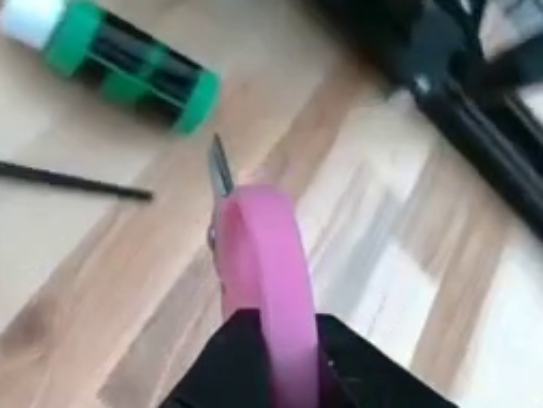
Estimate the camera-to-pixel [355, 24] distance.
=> 17.3 inches.
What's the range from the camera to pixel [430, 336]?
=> 15.7 inches.
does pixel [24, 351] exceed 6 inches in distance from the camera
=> Yes.
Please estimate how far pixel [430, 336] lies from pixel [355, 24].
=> 7.6 inches.
